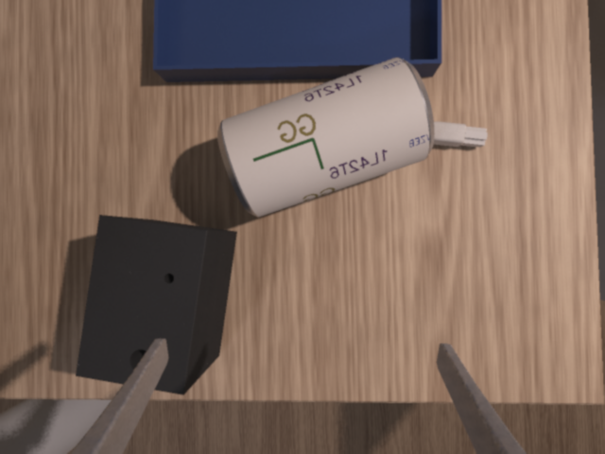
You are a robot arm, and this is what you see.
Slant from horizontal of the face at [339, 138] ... 17°
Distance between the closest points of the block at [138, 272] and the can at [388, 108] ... 0.8 in
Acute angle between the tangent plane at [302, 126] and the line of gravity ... 84°
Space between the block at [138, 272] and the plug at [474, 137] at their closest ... 5.9 in
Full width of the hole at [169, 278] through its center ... 0.2 in
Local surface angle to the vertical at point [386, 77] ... 62°
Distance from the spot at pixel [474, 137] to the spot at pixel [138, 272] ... 9.2 in
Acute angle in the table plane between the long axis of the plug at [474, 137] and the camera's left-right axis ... 7°
